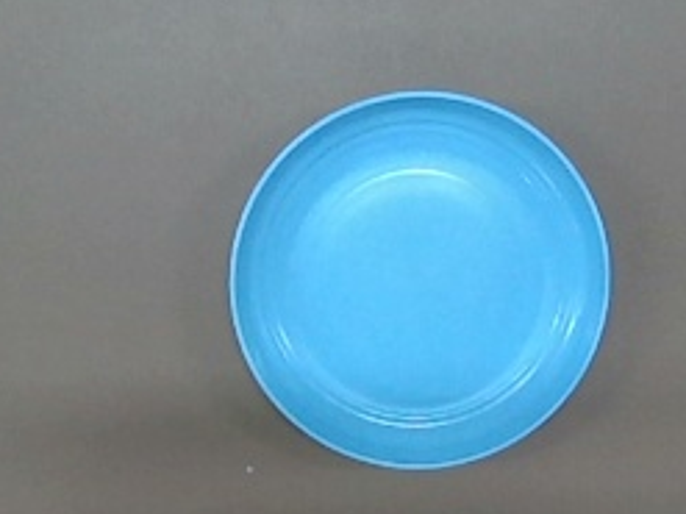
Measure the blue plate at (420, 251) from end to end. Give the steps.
Actual size ≈ 19.7 cm
Opposite edges: (286, 413), (555, 144)
Size in the image = √((555 − 286)² + (413 − 144)²) = 380 px
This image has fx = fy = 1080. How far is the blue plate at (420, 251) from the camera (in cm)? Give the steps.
Distance from the camera = focal length × actual size / size in the image = 1080 × 19.7 / 380 = 56.0 cm
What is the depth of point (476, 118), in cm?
55.1
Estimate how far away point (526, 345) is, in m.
0.584
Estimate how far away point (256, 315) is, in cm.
56.6
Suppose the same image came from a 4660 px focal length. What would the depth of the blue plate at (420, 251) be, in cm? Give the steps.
Distance from the camera = focal length × actual size / size in the image = 4660 × 19.7 / 380 = 241.6 cm
